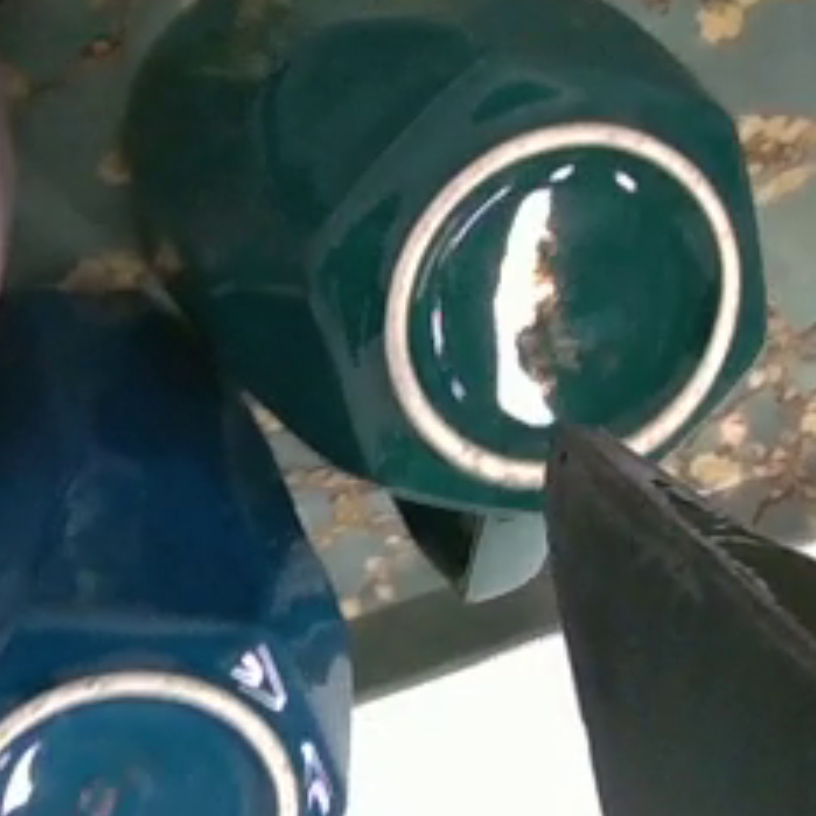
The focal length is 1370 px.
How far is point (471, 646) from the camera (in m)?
0.302
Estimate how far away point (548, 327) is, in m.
0.170
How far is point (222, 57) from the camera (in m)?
0.218
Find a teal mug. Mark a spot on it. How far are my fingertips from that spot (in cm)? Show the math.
Where the fingertips would meet: pixel (215, 456), depth ≈ 14.9 cm
Teal mug: pixel (443, 204), depth ≈ 16.2 cm
Forward = object depth − fingertip depth = 16.2 − 14.9 = 1.3 cm
Right of the fingertips ≈ 2.7 cm
Down from the fingertips ≈ -2.8 cm
Distance = √(forward² + right² + down²) = √(1.3² + 2.7² + (-2.8)²) = 4.1 cm
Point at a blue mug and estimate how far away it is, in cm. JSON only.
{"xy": [99, 747], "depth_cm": 17.4}
